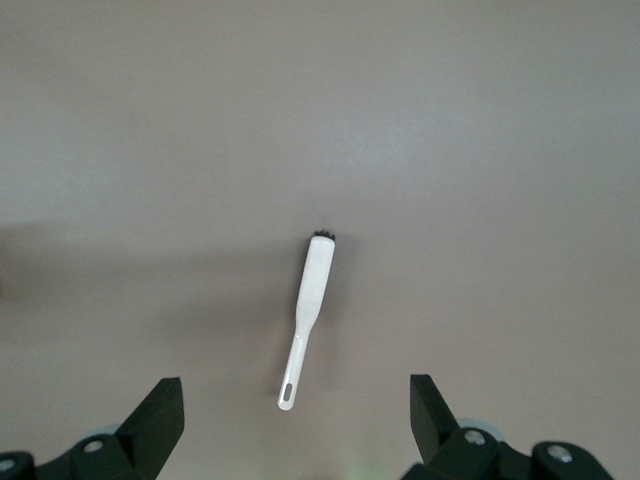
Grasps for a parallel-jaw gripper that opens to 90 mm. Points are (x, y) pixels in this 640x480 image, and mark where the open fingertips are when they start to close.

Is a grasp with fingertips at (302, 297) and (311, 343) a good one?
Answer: No

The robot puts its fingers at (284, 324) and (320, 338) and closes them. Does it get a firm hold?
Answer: Yes

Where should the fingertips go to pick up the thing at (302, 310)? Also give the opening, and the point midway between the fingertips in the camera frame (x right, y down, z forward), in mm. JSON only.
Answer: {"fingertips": [[289, 310], [322, 317]], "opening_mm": 55, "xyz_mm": [-28, 121, 648]}

